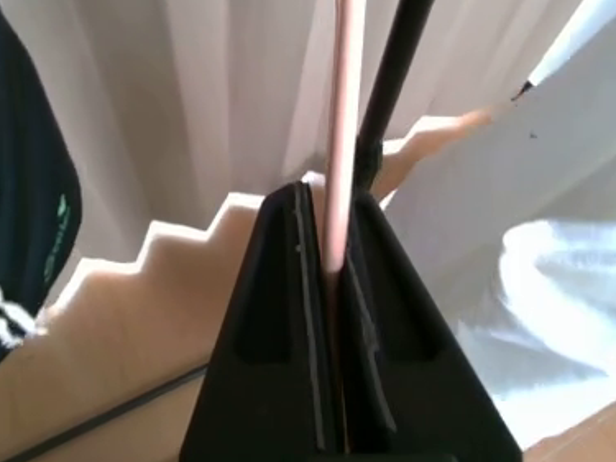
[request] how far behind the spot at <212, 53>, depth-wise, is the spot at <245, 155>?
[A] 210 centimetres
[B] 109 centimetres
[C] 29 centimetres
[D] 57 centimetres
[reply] C
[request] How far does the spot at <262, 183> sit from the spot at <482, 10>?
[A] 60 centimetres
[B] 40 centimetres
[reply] A
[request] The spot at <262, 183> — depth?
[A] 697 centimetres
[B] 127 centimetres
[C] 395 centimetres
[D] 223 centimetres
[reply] B
